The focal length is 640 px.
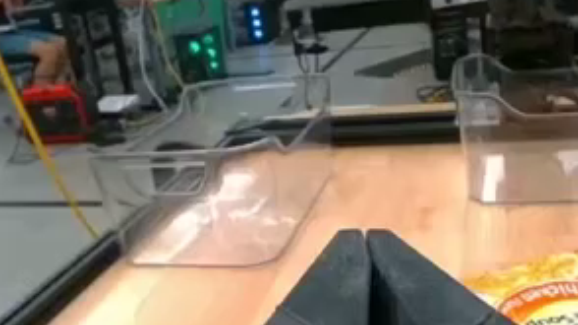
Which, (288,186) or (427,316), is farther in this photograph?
(288,186)

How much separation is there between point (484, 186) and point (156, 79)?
13.942 ft

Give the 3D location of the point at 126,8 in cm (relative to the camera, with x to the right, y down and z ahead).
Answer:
(-112.2, -106.4, 445.1)

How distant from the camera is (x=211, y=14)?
4.807 metres

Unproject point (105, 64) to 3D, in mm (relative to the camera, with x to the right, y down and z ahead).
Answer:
(-1261, -676, 4422)

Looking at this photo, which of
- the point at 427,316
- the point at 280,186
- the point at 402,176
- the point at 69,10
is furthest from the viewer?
the point at 69,10

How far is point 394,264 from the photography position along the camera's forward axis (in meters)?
0.090

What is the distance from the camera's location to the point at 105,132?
4216 mm

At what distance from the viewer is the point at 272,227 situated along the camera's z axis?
531mm

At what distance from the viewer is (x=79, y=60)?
13.960 ft

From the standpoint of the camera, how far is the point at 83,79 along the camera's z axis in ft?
14.015

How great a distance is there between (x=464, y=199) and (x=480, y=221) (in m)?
0.047

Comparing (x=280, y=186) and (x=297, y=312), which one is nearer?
(x=297, y=312)

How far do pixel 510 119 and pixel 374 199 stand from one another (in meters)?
0.152

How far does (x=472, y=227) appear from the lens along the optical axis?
1.743 feet

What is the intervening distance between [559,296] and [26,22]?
4.473 m

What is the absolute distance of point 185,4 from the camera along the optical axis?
15.369 ft

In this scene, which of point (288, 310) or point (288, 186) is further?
point (288, 186)

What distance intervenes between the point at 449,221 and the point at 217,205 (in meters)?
0.200

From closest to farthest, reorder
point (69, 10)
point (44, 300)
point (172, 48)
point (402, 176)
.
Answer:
point (44, 300) → point (402, 176) → point (69, 10) → point (172, 48)

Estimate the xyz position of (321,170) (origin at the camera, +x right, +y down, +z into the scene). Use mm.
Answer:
(35, 8, 675)

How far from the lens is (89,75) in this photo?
427.9cm

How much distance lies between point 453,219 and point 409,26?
0.654m
